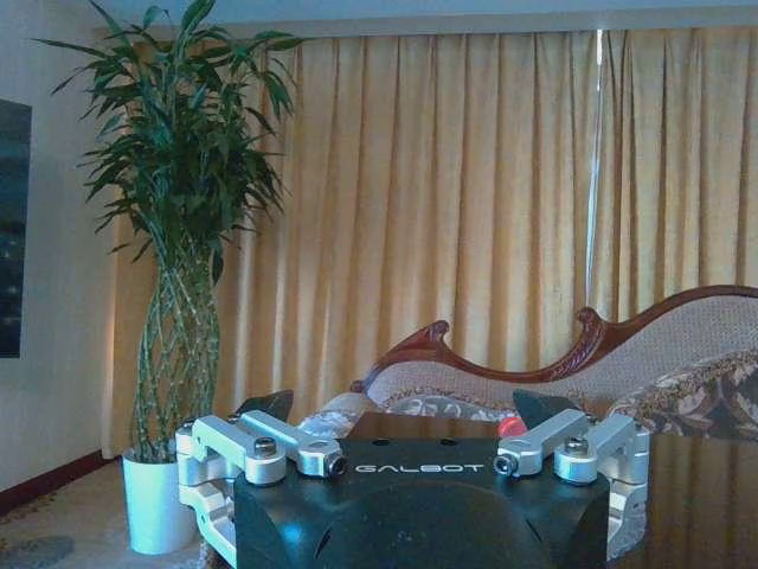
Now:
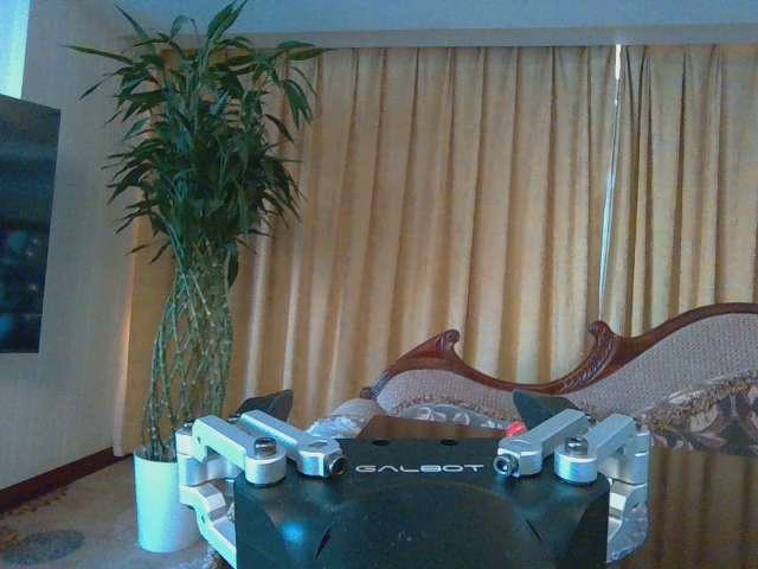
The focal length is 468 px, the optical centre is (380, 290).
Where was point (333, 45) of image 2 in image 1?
[313, 35]
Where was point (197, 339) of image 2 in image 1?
[183, 338]
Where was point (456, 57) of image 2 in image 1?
[438, 45]
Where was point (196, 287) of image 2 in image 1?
[180, 285]
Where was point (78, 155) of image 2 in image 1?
[53, 153]
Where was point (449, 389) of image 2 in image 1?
[439, 380]
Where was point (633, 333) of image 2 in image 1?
[620, 319]
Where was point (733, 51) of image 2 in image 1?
[713, 34]
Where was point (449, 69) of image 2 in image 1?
[431, 57]
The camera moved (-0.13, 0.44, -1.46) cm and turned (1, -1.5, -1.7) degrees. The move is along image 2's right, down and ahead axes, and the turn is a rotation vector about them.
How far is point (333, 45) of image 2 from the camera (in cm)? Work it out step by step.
In image 1: (313, 35)
Lens distortion: small
With the camera's turn undone = (313, 35) rotated by (-1, 1.5, 1.7) degrees = (333, 45)
Shift in x = 333 − 333 = 0 px, too small to triangulate
Depth ≈ 246.1 cm
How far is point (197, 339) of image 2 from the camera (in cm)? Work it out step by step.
In image 1: (183, 338)
Lens distortion: small
With the camera's turn undone = (183, 338) rotated by (-1, 1.5, 1.7) degrees = (195, 340)
Shift in x = 195 − 197 = -2 px, too small to triangulate
Depth ≈ 186.3 cm
